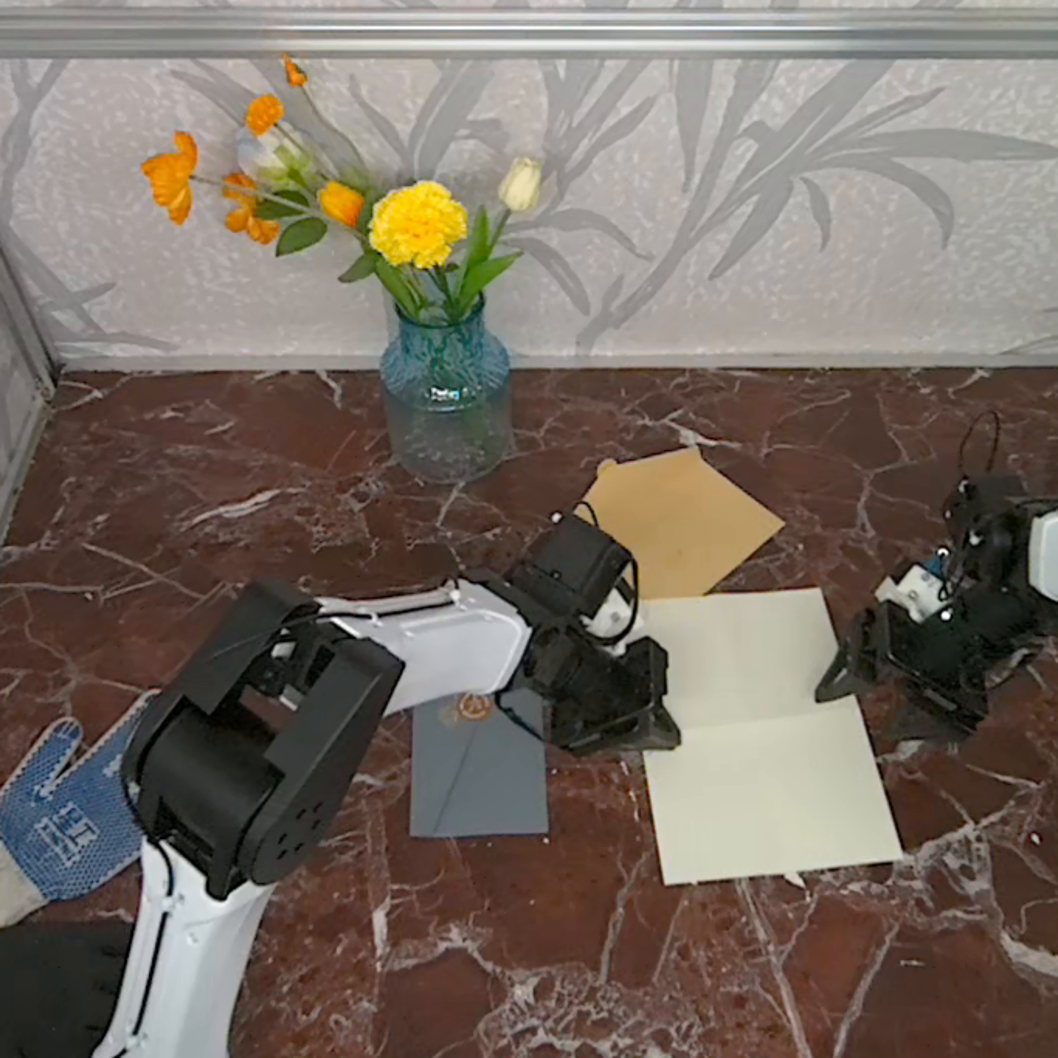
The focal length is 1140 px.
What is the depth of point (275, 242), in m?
1.01
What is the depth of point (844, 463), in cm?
115.4
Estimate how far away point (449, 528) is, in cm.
109.7
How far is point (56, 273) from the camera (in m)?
1.18
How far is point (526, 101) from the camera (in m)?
1.04
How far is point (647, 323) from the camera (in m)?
1.24
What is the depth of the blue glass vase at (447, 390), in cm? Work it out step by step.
Edges: (383, 395), (511, 386)
Actual size: about 12.0 cm
Apparent size = sqrt((511 - 383)^2 + (395 - 386)^2) = 128 px
Depth = focal length * actual size / apparent size = 1140 * 12.0 / 128 = 106.9 cm
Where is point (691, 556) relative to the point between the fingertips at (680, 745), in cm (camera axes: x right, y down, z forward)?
2.6, -14.6, 12.9
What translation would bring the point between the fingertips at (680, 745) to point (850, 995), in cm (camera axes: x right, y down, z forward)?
10.9, 15.2, -11.6
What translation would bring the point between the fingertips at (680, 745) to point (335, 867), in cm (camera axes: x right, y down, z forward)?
-27.5, 8.2, -5.5
